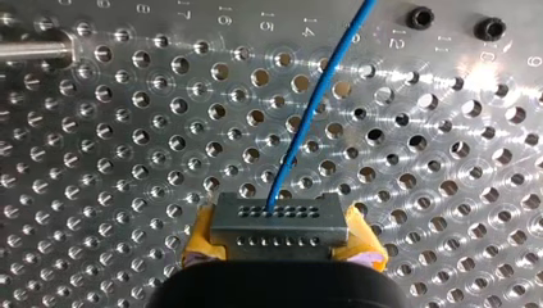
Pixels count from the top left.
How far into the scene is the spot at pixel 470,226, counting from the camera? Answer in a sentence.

The distance from the camera to the spot at pixel 470,226 comes out to 198 millimeters.

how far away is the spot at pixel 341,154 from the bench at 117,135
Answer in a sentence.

From the bench at 117,135 to the spot at pixel 341,154 it is 119 millimeters.

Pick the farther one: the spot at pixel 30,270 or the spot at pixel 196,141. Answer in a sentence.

Of the two, the spot at pixel 30,270 and the spot at pixel 196,141, the farther is the spot at pixel 30,270.

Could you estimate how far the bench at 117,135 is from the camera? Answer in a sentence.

Along the camera's viewing axis, the bench at 117,135 is 208 millimeters out.

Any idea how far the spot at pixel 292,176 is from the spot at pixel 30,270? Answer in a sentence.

The spot at pixel 292,176 and the spot at pixel 30,270 sit about 180 millimeters from each other.

